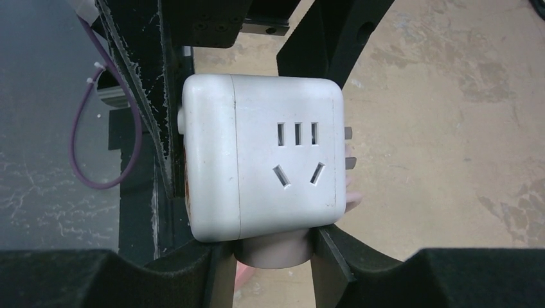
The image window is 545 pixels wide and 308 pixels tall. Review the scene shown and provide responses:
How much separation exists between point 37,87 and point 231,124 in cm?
51.2

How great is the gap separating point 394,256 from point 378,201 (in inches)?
2.81

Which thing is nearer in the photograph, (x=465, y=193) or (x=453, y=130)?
(x=465, y=193)

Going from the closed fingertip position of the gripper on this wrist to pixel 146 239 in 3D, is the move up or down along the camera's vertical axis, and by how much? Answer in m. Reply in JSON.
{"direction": "down", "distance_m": 0.077}

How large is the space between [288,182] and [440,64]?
1.507 feet

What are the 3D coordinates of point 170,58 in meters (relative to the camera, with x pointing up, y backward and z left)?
(0.034, -0.094, 0.036)

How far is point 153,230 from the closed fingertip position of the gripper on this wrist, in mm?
270

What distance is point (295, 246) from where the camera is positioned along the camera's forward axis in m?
0.110

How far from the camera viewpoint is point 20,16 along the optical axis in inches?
19.07

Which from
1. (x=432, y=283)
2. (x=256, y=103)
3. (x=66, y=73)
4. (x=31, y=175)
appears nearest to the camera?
(x=432, y=283)

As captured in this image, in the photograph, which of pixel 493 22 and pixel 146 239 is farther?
pixel 493 22

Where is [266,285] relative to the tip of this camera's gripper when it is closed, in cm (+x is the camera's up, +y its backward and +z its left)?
(-12.9, -19.0, 1.2)

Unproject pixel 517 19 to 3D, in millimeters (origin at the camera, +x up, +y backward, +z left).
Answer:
(236, -471, -409)

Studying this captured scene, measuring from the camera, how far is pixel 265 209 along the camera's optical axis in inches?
3.71

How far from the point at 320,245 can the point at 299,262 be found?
17 millimetres

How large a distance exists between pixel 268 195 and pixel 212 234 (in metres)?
0.022

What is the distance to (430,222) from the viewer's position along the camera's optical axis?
36.0 cm

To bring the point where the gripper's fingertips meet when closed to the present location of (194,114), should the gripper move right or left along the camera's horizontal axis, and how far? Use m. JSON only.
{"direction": "left", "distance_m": 0.024}

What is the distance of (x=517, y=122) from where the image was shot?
0.406 m

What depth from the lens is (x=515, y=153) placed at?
0.390 meters

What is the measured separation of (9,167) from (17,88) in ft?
0.444

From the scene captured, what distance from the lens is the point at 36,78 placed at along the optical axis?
440mm

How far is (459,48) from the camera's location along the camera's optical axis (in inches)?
17.83

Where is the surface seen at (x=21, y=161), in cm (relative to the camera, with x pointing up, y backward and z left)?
(-0.5, -39.3, 36.5)

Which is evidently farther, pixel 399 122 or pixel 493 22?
pixel 493 22

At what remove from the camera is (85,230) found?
35.8cm

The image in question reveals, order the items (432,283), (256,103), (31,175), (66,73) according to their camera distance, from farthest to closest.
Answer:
1. (66,73)
2. (31,175)
3. (256,103)
4. (432,283)
